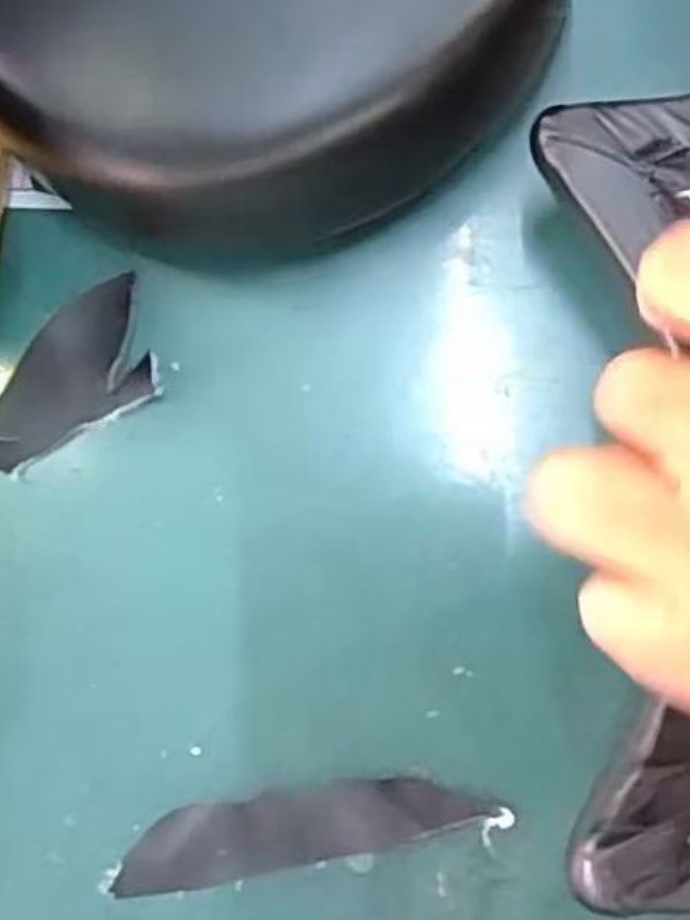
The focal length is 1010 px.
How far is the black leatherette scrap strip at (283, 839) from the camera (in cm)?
24.8
